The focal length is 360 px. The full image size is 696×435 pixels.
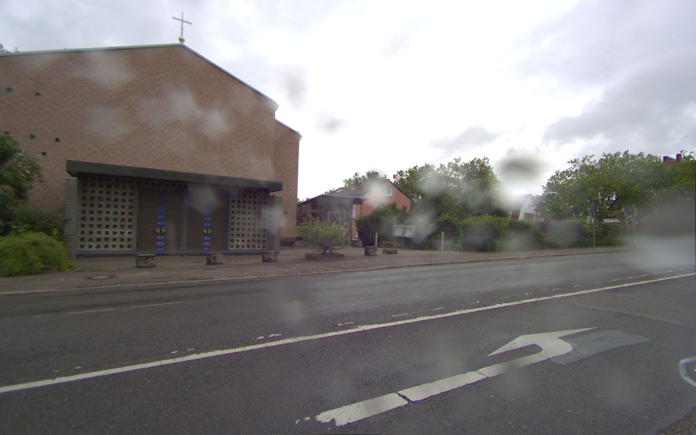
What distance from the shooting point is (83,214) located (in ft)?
53.3

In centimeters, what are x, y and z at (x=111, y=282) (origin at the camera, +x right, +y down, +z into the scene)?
(-620, 155, 925)

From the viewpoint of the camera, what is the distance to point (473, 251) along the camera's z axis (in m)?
19.7

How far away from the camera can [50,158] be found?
18.4 m

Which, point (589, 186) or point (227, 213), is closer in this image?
point (227, 213)

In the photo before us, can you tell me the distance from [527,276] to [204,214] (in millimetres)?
15843

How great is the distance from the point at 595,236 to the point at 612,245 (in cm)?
383

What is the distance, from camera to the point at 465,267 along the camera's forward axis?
12457 mm

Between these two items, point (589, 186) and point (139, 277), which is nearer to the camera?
point (139, 277)

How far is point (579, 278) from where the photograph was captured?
31.2 ft

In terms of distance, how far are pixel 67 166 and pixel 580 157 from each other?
5861 cm

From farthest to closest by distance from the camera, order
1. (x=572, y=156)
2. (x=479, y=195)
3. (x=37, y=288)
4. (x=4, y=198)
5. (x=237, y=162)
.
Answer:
(x=572, y=156)
(x=479, y=195)
(x=237, y=162)
(x=4, y=198)
(x=37, y=288)

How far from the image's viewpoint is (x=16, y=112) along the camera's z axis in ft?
58.1

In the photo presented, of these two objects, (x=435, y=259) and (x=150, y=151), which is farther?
(x=150, y=151)

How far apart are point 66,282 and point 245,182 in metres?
10.7

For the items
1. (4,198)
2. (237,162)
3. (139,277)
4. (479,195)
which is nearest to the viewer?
(139,277)

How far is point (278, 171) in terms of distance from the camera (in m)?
27.8

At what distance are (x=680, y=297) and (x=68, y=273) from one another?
15135mm

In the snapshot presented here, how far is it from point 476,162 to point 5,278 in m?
66.7

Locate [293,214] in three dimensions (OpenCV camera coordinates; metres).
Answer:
(-4.55, -0.47, 28.43)

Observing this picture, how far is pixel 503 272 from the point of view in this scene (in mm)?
11080

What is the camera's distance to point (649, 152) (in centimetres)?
4833

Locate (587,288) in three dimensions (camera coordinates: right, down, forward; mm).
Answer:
(5227, 1455, 7864)
